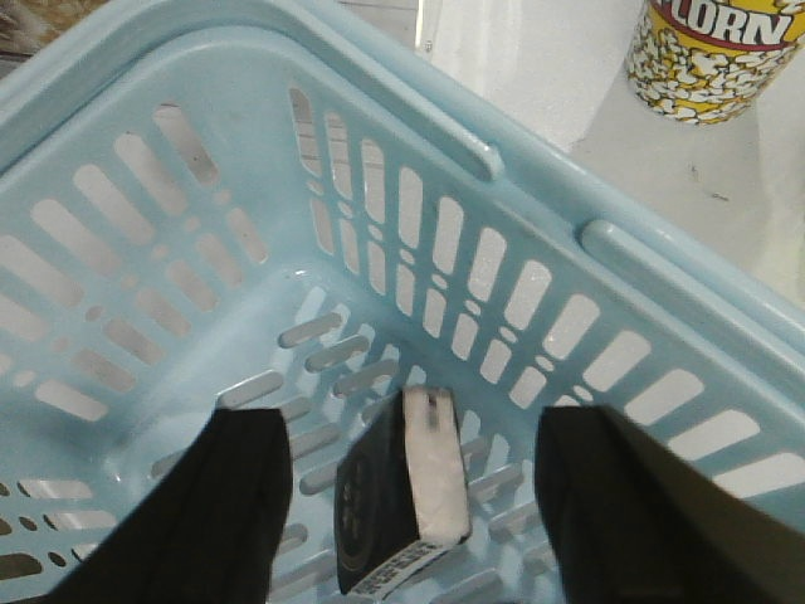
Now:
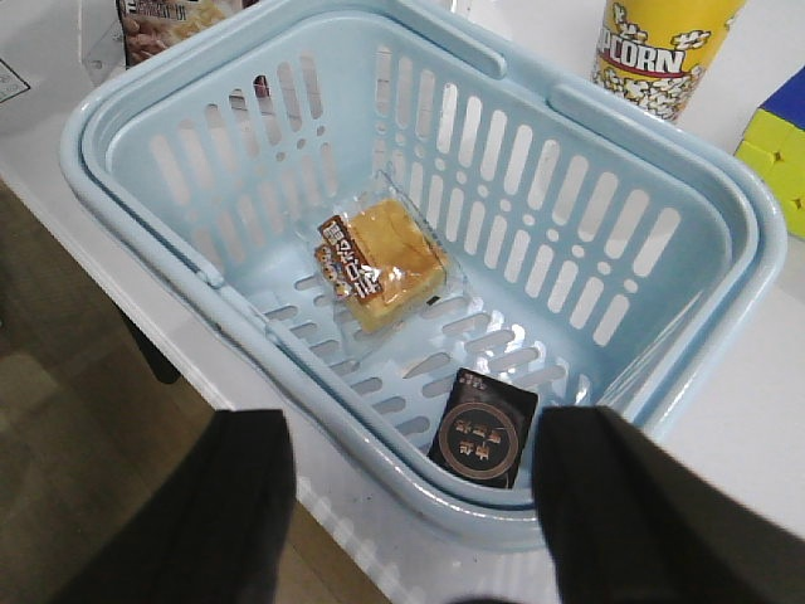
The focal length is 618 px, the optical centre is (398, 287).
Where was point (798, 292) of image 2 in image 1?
out of view
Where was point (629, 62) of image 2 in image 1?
[701, 27]
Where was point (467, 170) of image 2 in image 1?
[447, 277]
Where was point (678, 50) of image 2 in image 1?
[783, 15]
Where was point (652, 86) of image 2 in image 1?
[733, 61]
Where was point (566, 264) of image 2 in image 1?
hidden
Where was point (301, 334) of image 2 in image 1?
hidden
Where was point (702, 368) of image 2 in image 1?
out of view
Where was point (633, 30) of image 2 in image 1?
out of view
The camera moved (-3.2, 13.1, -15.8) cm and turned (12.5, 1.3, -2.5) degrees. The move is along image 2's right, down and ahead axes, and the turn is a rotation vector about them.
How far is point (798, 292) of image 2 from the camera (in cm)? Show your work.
Match in image 1: out of view, so can't triangulate
Depth ≈ 48.4 cm
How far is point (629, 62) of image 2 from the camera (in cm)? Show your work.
Match in image 1: (701, 27)
Lens distortion: small
With the camera's turn undone = (701, 27) rotated by (-12.5, -1.3, 2.5) degrees = (673, 188)
Parallax in y = 188 - 62 = 126 px
Pixels from centre = 188 - 287 = -99 px
Depth = (focal length · move down - pixels from centre · move ahead) / parallax = (618 · 13.1 - (-99) · (-15.8)) / 126 = (8095.8 - 1564.2) / 126 = 6531.6 / 126 = 51.8 cm
